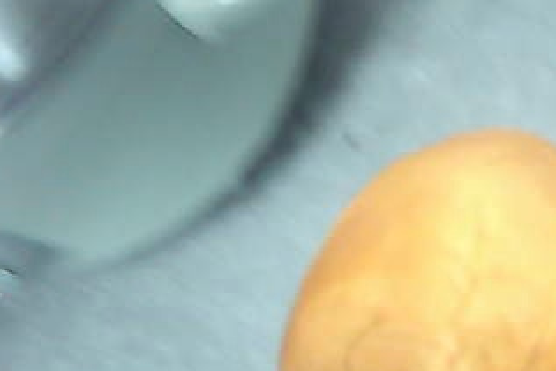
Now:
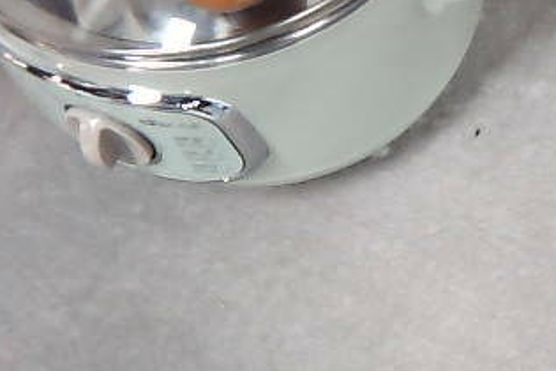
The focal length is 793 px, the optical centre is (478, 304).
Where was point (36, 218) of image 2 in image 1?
out of view
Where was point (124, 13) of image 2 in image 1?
out of view
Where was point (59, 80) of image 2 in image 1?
out of view
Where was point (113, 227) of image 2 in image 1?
out of view
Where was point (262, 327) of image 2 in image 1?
out of view
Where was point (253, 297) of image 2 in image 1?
out of view
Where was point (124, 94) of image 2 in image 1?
out of view
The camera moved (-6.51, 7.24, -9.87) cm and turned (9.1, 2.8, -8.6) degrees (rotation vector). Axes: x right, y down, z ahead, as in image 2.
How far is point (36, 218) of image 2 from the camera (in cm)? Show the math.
In image 1: out of view, so can't triangulate
Estimated depth ≈ 44.3 cm
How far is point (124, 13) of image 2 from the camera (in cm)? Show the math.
In image 1: out of view, so can't triangulate
Estimated depth ≈ 40.0 cm
